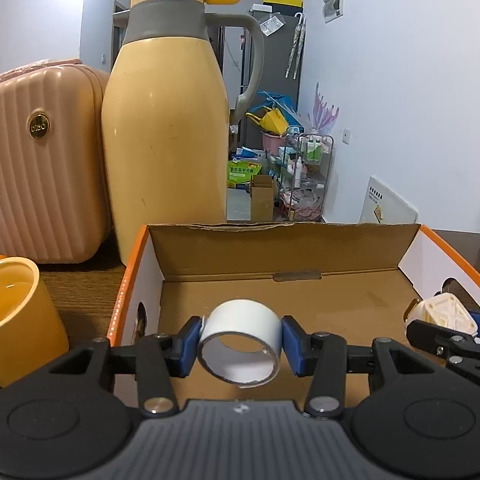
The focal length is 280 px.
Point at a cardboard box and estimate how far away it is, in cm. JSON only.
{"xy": [263, 189], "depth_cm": 197.3}
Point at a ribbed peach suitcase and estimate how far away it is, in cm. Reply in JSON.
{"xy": [23, 185], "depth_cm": 23.1}
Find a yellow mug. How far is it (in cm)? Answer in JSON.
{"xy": [4, 331], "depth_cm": 13.6}
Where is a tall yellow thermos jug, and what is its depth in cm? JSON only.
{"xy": [167, 122], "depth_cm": 23.1}
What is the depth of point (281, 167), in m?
2.13
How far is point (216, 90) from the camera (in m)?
0.25
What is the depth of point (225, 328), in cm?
12.7
